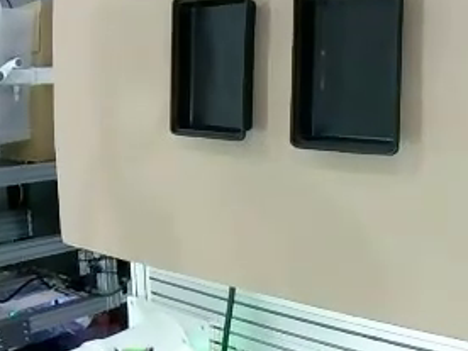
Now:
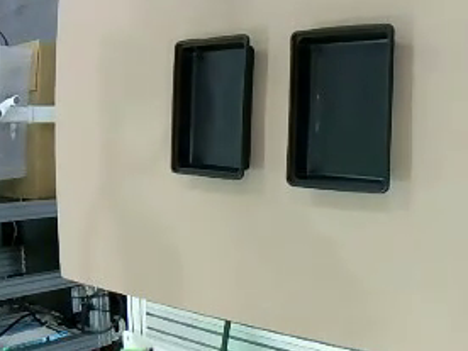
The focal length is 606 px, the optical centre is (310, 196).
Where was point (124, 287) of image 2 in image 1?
[126, 254]
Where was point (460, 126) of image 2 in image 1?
out of view
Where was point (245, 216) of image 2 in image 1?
[247, 178]
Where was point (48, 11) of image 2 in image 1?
out of view
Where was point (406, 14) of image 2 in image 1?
out of view
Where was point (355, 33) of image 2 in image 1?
out of view
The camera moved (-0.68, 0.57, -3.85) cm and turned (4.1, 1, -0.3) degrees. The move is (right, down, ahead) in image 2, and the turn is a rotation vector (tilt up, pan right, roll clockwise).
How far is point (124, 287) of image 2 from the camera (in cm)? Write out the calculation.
Same point in image 1: (126, 254)
Lens distortion: too large to triangulate
Depth: about 99.2 cm
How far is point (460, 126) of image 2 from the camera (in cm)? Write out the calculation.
Same point in image 1: out of view, so can't triangulate
Depth: about 63.9 cm
